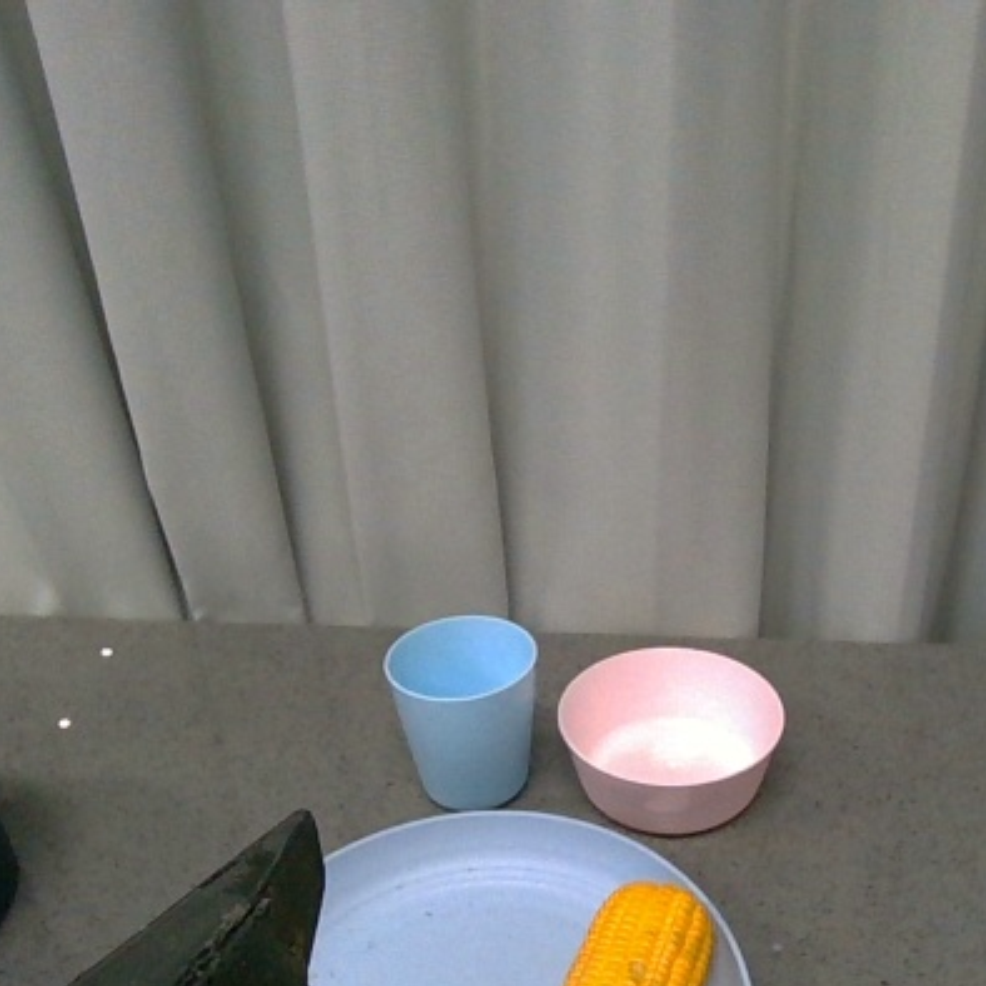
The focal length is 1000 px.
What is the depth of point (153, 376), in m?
0.58
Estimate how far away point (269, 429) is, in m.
0.64
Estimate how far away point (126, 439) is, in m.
0.64
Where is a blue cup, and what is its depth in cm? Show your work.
Position in the image: (459, 674)
Edges: (399, 713), (531, 713)
Apparent size = 531 - 399 = 132 px
Real size: about 6.6 cm
Depth = focal length * real size / apparent size = 1000 * 6.6 / 132 = 50.0 cm
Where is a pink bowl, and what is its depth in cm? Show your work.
Position in the image: (669, 726)
Edges: (566, 742), (777, 742)
Apparent size = 777 - 566 = 211 px
Real size: about 11.4 cm
Depth = focal length * real size / apparent size = 1000 * 11.4 / 211 = 54.0 cm
